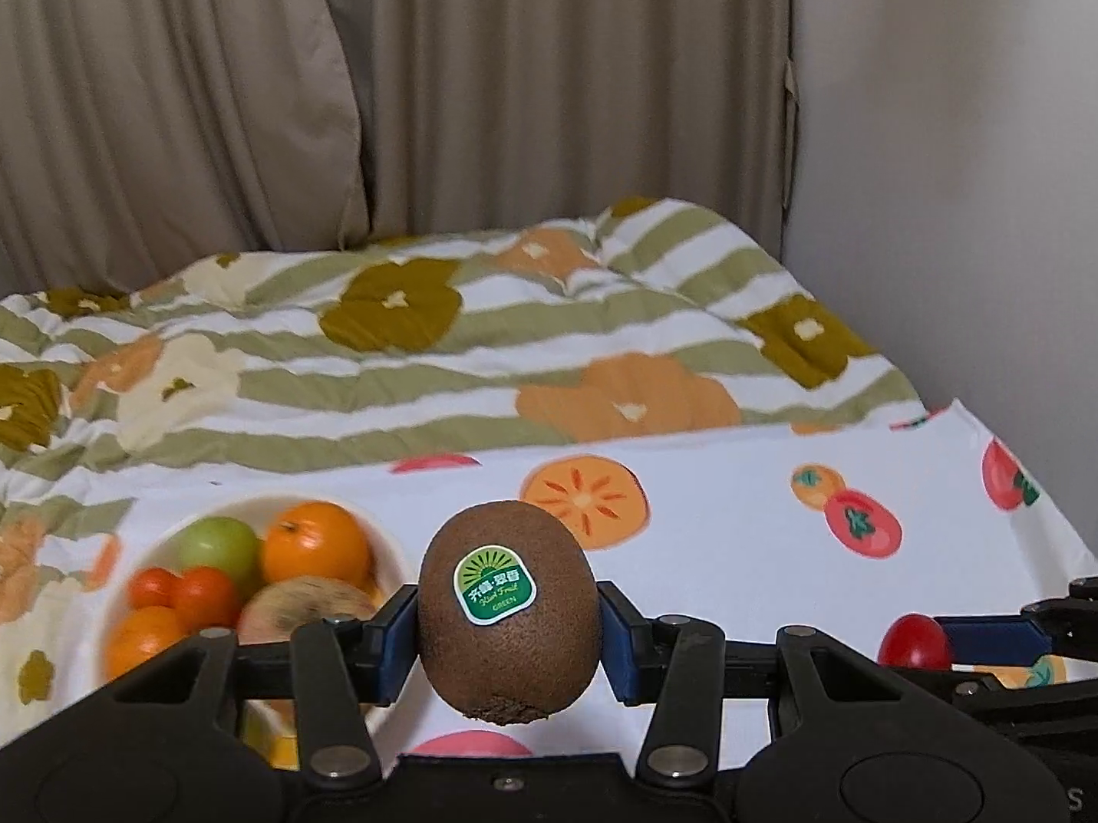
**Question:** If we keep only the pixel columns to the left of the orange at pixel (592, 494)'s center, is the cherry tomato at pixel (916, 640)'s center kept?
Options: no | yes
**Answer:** no

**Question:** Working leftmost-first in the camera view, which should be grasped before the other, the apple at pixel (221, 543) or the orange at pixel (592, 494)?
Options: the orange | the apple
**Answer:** the apple

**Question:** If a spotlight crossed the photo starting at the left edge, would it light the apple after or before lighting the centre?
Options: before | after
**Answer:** before

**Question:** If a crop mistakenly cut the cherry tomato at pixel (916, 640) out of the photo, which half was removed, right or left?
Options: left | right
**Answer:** right

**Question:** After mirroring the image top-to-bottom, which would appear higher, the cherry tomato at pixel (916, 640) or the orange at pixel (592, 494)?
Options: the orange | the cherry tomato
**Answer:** the cherry tomato

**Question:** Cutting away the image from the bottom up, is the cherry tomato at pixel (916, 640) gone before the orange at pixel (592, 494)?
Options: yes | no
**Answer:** yes

